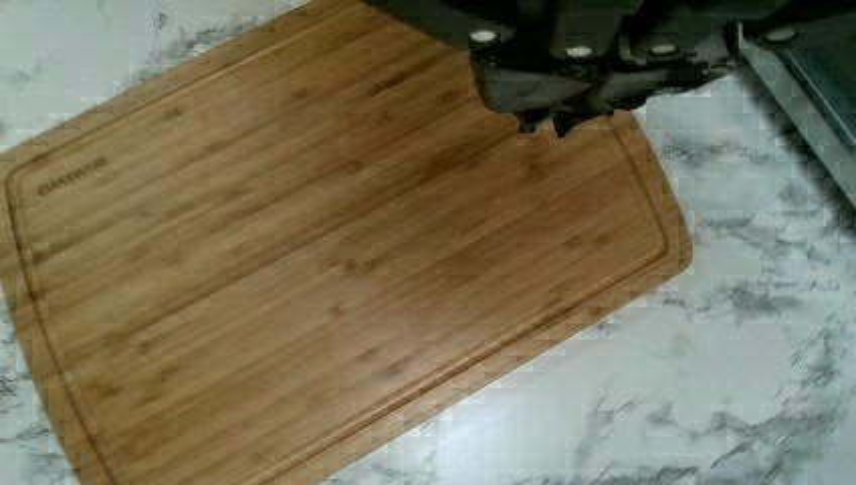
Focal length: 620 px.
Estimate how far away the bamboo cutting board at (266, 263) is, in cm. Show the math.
Real size ~ 35.3 cm
Opposite edges: (37, 379), (524, 135)
Size in pixels = sqrt((524 - 37)**2 + (379 - 135)**2) = 545 px
Depth = focal length * real size / size in pixels = 620 * 35.3 / 545 = 40.2 cm
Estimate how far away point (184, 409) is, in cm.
39.0
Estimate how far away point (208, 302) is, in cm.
40.3
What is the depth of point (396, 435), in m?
0.393
